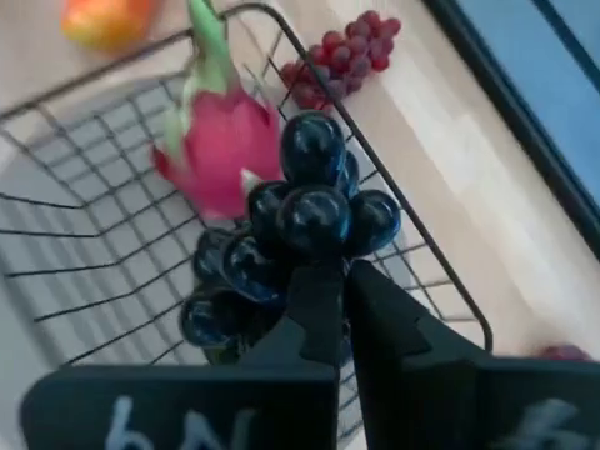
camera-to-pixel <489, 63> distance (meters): 0.436
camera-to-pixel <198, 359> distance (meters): 0.334
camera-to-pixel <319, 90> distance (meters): 0.363
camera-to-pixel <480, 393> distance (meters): 0.038
